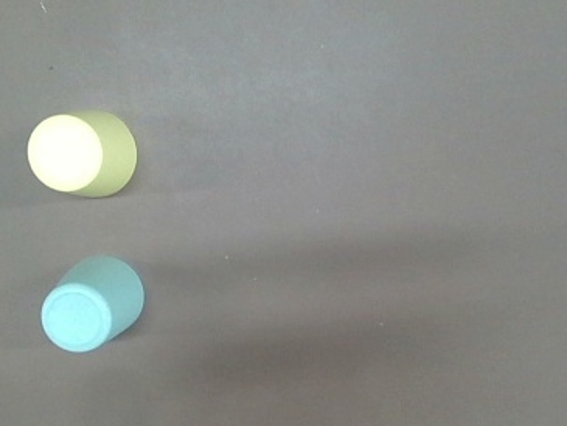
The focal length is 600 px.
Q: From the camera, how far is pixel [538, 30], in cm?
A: Roughly 53.6 cm
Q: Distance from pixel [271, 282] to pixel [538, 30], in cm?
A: Roughly 31.3 cm
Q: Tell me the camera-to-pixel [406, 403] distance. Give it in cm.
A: Roughly 56.3 cm
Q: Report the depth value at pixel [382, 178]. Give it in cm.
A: Roughly 54.2 cm
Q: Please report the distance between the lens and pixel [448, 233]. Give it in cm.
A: Roughly 54.9 cm
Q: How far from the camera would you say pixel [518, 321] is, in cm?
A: Roughly 55.9 cm
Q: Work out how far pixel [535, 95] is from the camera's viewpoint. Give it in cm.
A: Roughly 54.1 cm
